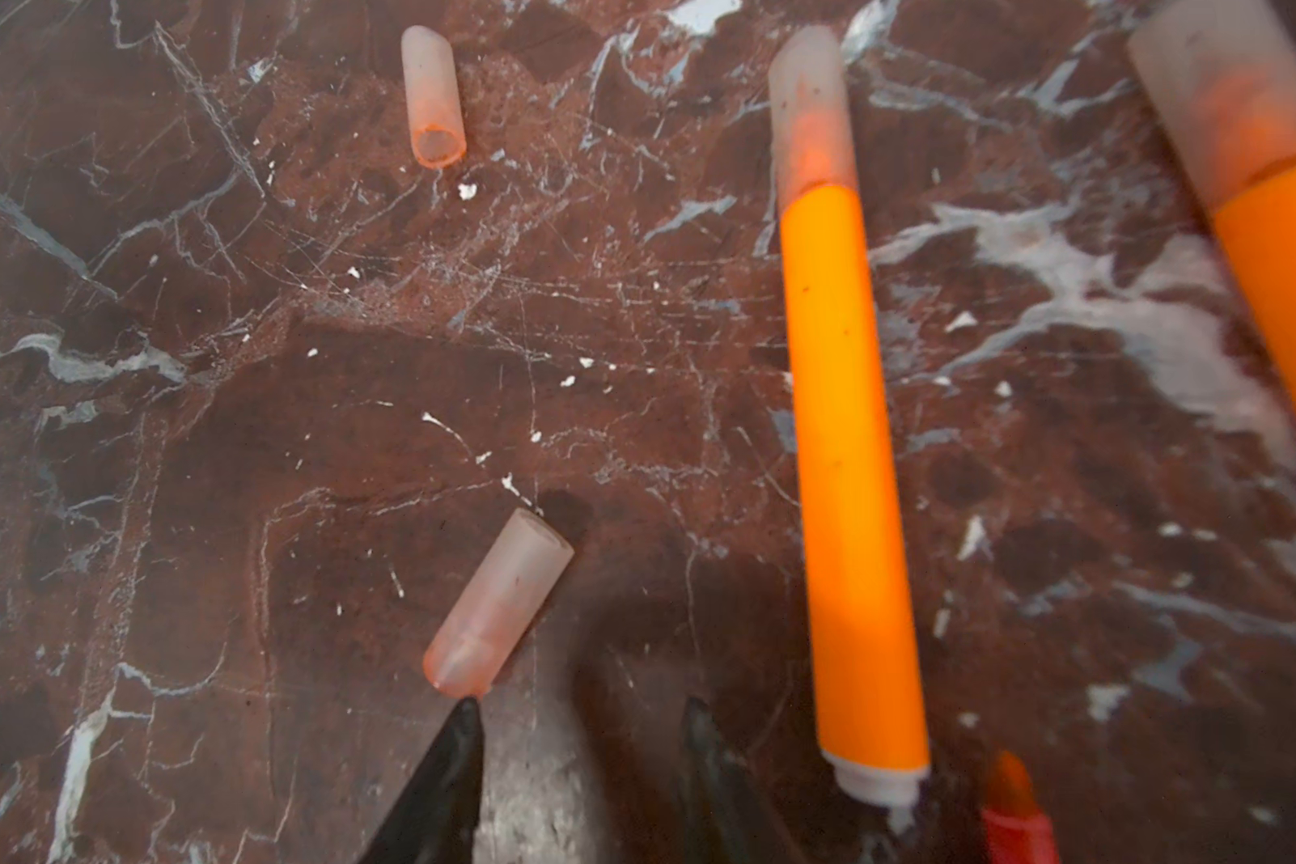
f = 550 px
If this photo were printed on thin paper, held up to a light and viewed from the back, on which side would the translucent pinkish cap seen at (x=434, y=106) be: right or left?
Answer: Right
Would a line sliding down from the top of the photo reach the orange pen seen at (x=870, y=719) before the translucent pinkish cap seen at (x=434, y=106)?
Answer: No
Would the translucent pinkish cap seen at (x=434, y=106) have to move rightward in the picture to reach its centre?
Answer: Yes
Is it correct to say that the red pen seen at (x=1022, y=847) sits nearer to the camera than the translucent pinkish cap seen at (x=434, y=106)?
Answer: Yes
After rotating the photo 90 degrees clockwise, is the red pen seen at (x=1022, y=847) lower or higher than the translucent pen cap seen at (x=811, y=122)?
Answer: Lower
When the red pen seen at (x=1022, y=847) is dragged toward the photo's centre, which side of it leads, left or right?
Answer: Left
